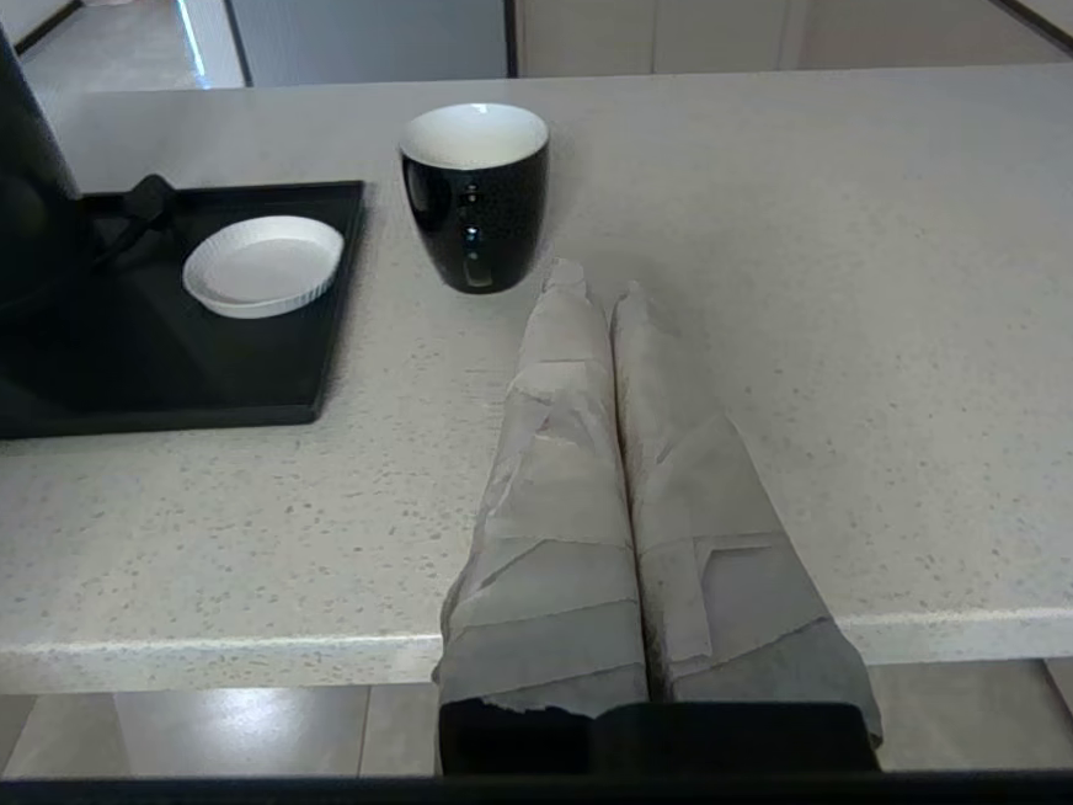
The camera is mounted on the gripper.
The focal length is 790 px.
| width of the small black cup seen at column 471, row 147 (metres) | 0.081 |
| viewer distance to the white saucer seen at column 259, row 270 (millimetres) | 512 |
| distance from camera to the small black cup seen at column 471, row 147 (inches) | 19.8 |
